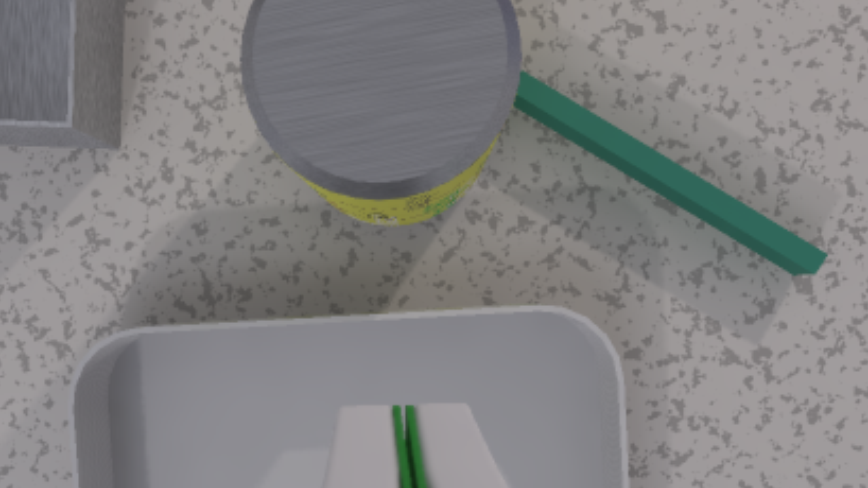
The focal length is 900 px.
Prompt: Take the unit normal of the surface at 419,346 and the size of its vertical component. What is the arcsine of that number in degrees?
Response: 90°

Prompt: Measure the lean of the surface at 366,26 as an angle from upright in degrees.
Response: 90°

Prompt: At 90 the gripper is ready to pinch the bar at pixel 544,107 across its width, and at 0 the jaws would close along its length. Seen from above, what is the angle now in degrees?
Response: 33°

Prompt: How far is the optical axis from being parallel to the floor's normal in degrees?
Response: 3°

